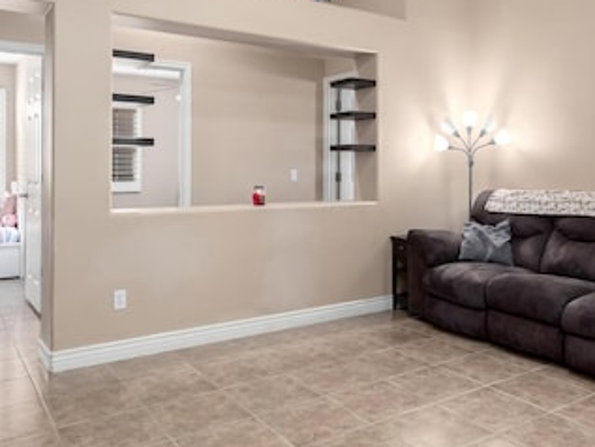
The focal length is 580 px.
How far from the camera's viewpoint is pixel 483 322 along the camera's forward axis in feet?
13.5

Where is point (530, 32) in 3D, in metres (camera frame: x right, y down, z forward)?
(2.05, -1.68, 4.79)

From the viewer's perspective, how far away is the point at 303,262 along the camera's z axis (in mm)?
4723

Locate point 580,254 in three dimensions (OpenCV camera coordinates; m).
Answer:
(2.08, 0.22, 4.11)

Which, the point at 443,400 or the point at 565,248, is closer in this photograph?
the point at 443,400

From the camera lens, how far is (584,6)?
434cm

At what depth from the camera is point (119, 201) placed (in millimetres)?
7153

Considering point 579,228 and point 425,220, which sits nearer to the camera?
point 579,228

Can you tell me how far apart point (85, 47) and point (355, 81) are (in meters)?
2.29

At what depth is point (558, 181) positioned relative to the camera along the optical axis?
15.4 ft

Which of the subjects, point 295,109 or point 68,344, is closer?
point 68,344

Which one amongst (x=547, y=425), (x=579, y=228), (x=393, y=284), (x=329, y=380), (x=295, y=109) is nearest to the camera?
(x=547, y=425)

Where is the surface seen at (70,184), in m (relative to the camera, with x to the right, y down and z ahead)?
(-1.41, -0.26, 3.74)

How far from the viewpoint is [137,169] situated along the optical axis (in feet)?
23.7

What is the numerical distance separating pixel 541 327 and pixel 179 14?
320cm

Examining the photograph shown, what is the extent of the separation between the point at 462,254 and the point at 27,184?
13.1 feet

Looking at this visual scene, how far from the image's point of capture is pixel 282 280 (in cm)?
464

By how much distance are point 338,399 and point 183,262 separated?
1541mm

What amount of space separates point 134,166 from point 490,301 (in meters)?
4.80

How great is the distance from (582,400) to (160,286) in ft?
8.96

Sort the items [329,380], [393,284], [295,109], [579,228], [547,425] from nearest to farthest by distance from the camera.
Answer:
[547,425] < [329,380] < [579,228] < [393,284] < [295,109]

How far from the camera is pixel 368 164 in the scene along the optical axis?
5.12 meters

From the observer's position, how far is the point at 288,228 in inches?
182
